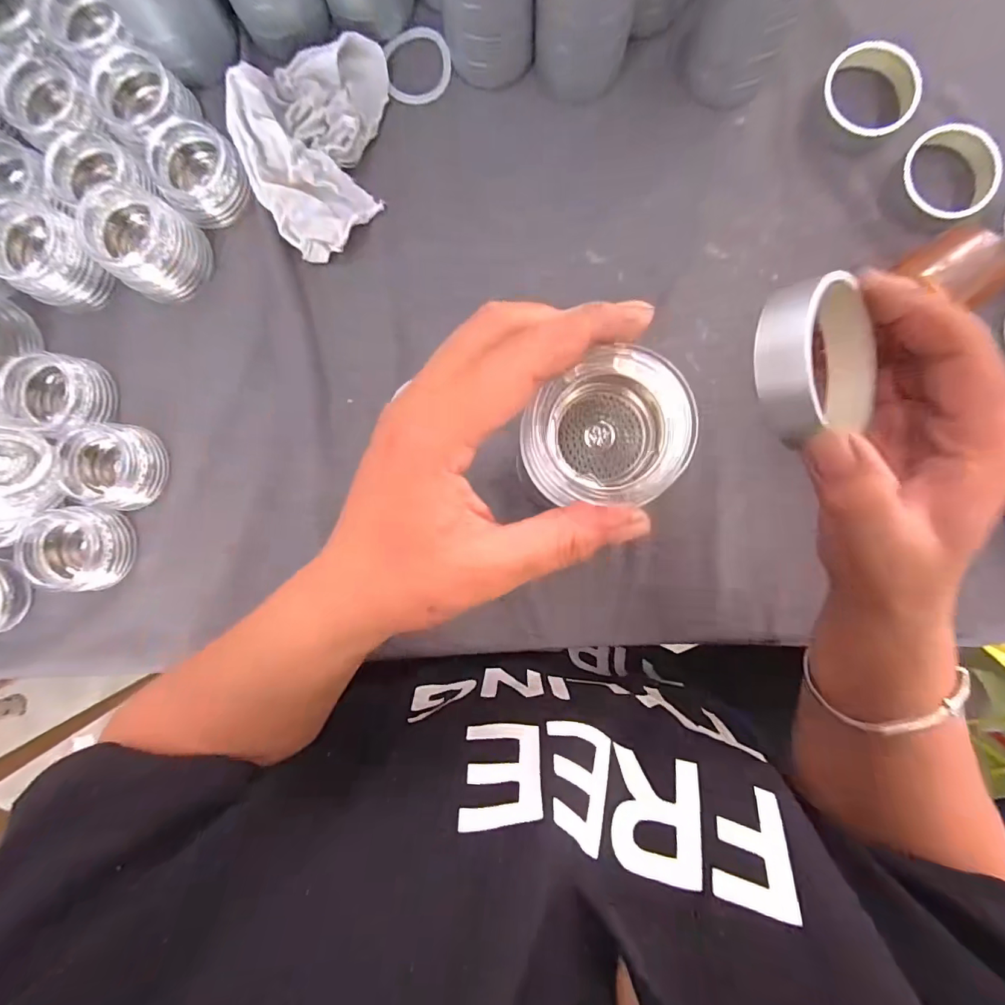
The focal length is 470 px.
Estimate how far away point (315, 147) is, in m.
0.310
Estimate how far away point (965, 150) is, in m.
0.318
